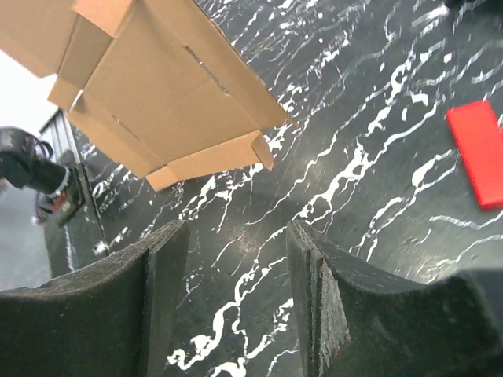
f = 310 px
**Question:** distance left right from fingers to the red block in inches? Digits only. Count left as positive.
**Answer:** -7.2

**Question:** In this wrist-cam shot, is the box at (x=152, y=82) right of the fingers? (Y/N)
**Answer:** N

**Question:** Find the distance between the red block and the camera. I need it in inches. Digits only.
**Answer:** 9.3

